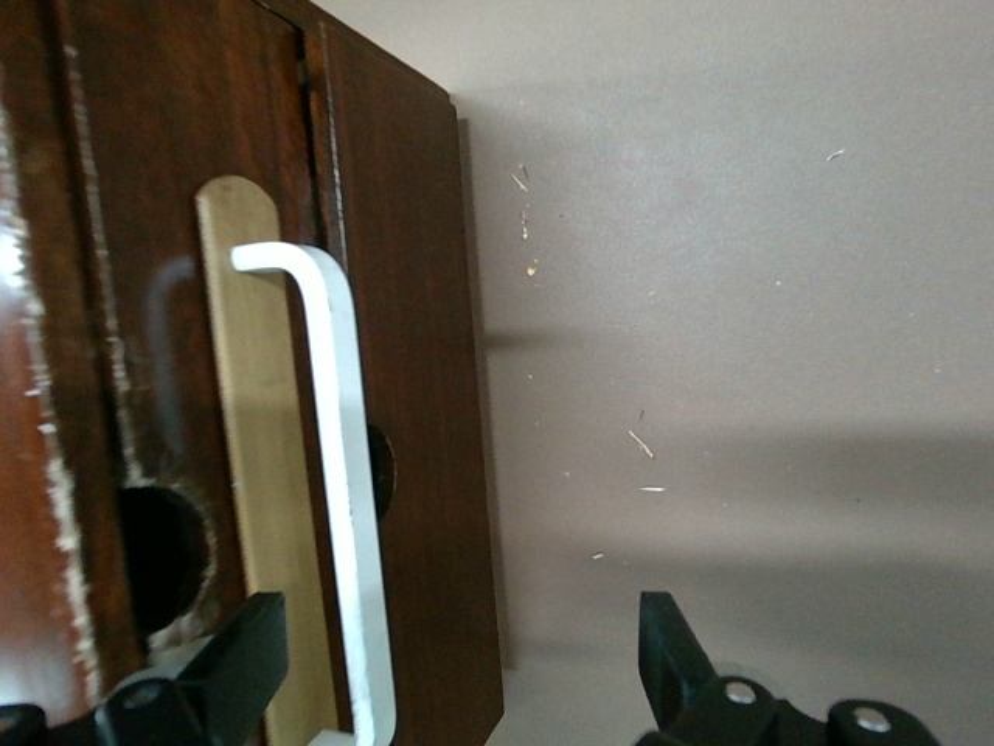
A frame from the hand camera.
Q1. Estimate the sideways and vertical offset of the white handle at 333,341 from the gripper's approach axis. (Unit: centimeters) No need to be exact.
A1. left: 4 centimeters; up: 7 centimeters

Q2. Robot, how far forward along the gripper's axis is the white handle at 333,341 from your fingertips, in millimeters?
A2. 10 millimeters

